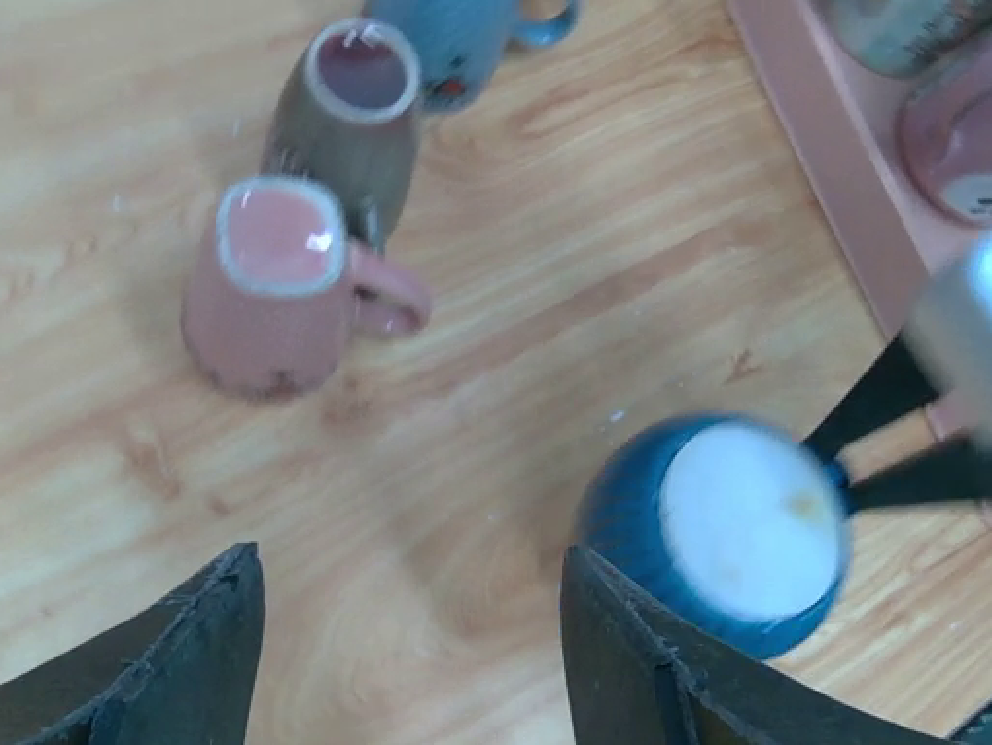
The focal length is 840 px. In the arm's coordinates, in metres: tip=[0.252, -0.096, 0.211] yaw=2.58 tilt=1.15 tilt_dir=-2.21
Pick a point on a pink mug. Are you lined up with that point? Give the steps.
Pink mug: at (290, 286)
Going straight down, the gripper lands at: (318, 630)
Gap right in the picture ≈ -0.022 m
Gap up in the picture ≈ 0.106 m
Picture right, in the arm's axes = (cos(yaw), sin(yaw)) = (cos(2.58), sin(2.58)) = (-0.846, 0.533)
Picture up, in the arm's axes = (-sin(yaw), cos(yaw)) = (-0.533, -0.846)
Move = gap right × picture right + gap up × picture up = -0.022 × (-0.846, 0.533) + 0.106 × (-0.533, -0.846) = (-0.038, -0.101) m
Goal = tip + move = (0.252, -0.096) + (-0.038, -0.101) = (0.214, -0.197) m
Distance to move = √((-0.038)² + (-0.101)²) = 0.108 m
Lined up (within 0.02 m)? 0.108 ≥ 0.02, so no
